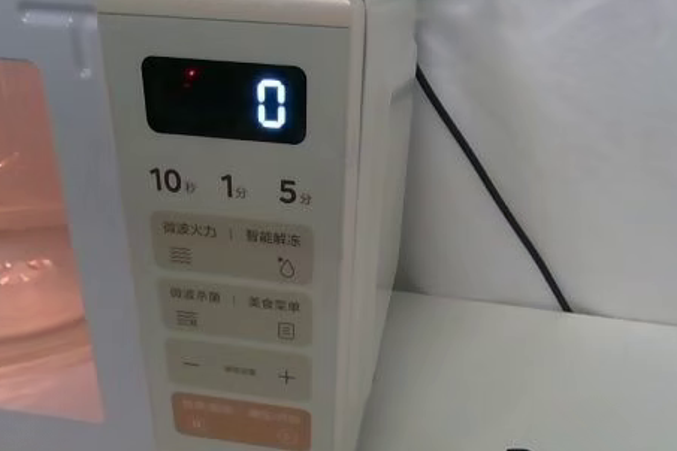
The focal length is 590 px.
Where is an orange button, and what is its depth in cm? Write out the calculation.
Pixel: (226, 420)
Edge pixels: (173, 412), (309, 431)
Size in pixels = √((309 - 173)² + (431 - 412)²) = 137 px
Physical size ≈ 5.8 cm
Distance = focal length · physical size / size in pixels = 590 · 5.8 / 137 = 25.0 cm
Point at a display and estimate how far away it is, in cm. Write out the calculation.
Pixel: (205, 99)
Edge pixels: (144, 93), (305, 106)
Size in pixels = √((305 - 144)² + (106 - 93)²) = 162 px
Physical size ≈ 5.2 cm
Distance = focal length · physical size / size in pixels = 590 · 5.2 / 162 = 18.9 cm
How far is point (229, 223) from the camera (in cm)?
20.3
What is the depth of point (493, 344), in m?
0.471
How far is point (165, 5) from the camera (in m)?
0.173
